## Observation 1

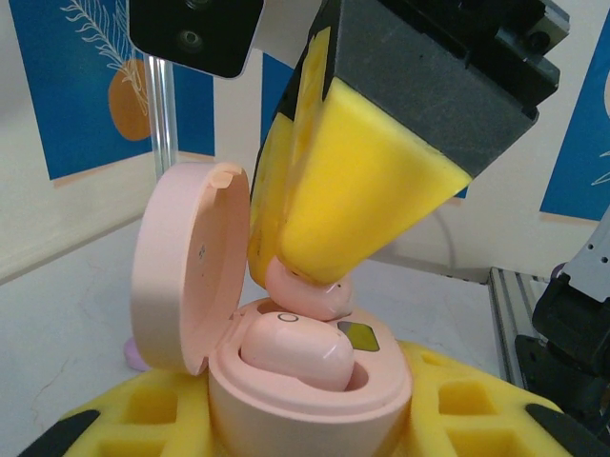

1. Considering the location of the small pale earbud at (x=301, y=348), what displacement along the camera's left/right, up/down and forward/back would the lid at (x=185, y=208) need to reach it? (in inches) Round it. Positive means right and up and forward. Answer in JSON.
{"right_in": 1, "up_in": -1, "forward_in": 0}
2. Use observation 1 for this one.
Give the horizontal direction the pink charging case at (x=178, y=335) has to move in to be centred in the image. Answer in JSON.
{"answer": "right"}
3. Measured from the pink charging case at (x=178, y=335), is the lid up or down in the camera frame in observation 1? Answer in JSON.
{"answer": "up"}
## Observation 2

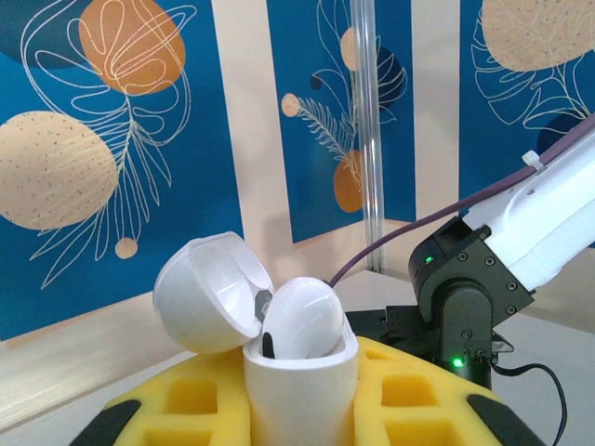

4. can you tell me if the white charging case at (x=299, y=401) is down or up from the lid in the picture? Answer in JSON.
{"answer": "down"}
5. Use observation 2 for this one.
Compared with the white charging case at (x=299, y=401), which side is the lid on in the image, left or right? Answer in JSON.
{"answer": "left"}
